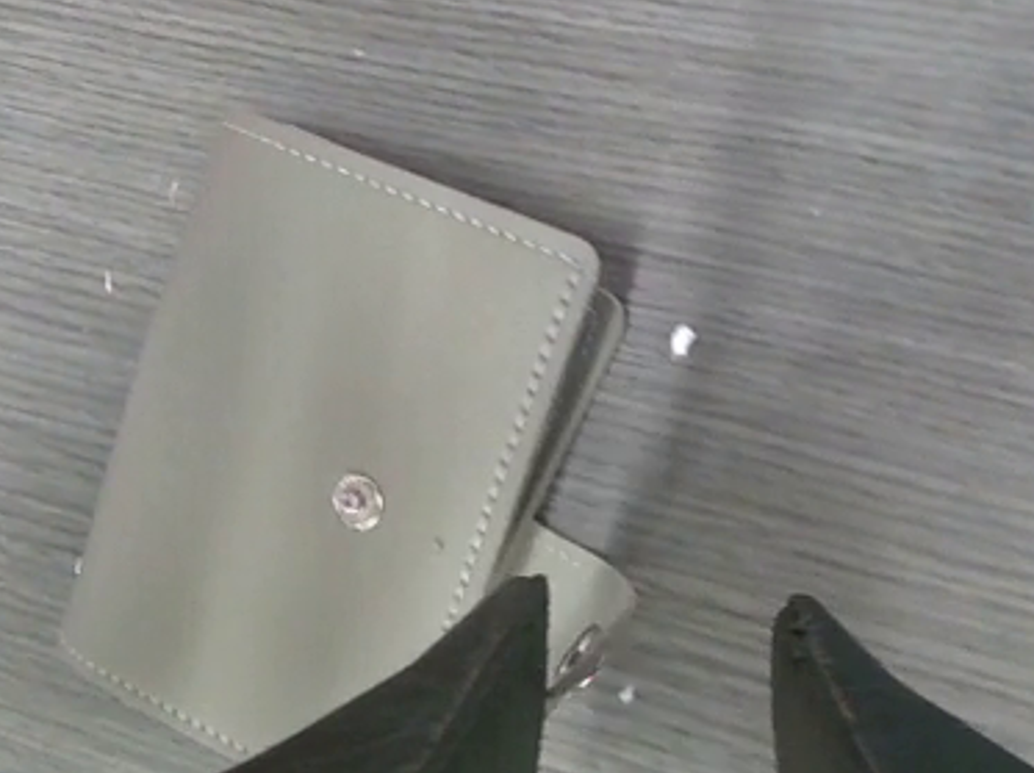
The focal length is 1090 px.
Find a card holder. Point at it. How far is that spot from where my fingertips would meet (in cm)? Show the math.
Where the fingertips would meet: pixel (654, 618), depth ~ 14.9 cm
Card holder: pixel (378, 350), depth ~ 17.1 cm
Ahead = object depth - fingertip depth = 17.1 - 14.9 = 2.2 cm
Right of the fingertips ~ -4.4 cm
Down from the fingertips ~ -3.9 cm
Distance = sqrt(ahead**2 + right**2 + down**2) = sqrt(2.2**2 + (-4.4)**2 + (-3.9)**2) = 6.3 cm
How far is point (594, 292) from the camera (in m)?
0.165
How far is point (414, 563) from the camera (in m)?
0.173
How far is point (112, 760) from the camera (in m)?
0.218
